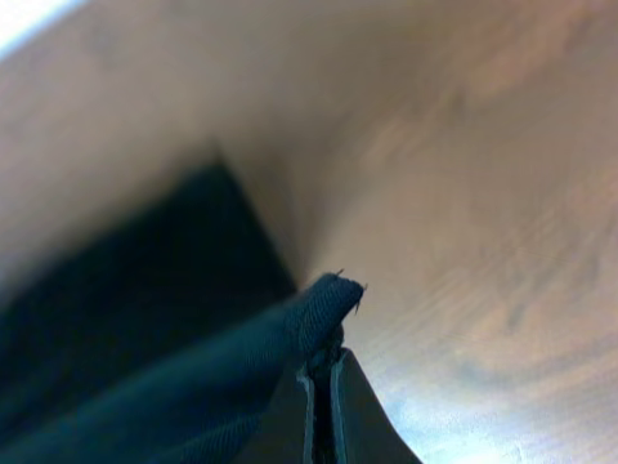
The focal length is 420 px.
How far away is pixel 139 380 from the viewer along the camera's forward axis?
393 millimetres

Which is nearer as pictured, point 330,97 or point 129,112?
point 330,97

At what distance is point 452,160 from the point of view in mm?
362

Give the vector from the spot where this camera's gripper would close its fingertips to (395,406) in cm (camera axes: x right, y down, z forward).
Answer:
(7.0, 11.1, 25.1)

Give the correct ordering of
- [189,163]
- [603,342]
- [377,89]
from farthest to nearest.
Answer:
1. [189,163]
2. [377,89]
3. [603,342]

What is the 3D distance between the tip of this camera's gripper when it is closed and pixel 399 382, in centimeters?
27.8

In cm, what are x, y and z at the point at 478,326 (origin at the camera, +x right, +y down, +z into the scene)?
(14.0, 7.8, 34.1)

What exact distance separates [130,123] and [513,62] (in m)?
0.373

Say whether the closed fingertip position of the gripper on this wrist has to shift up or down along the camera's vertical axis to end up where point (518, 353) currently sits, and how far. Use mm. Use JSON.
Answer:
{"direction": "down", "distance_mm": 64}

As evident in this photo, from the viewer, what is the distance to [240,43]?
42.0cm

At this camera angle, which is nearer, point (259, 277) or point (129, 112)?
point (259, 277)

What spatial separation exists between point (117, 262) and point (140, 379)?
11.5 centimetres

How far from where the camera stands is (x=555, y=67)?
13.91 inches

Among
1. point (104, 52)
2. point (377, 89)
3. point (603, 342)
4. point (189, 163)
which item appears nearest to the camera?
point (603, 342)

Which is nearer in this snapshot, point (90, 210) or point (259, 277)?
point (259, 277)

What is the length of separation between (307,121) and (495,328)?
246mm

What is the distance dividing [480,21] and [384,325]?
28.7 cm

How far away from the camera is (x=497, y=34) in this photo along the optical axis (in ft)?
1.205

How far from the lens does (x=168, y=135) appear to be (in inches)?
16.67

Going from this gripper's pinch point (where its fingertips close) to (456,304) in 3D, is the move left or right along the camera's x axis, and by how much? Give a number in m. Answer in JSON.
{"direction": "right", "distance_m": 0.121}

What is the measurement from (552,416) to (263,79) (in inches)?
15.28

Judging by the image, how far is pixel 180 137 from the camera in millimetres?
420

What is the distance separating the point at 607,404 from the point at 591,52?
0.951 ft

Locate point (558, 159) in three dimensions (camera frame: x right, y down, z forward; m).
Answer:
(0.210, -0.061, 0.344)

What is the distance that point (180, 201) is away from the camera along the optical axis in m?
0.411

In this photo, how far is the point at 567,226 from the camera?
336 mm

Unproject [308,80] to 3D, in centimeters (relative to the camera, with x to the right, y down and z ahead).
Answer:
(0.0, -14.5, 40.0)
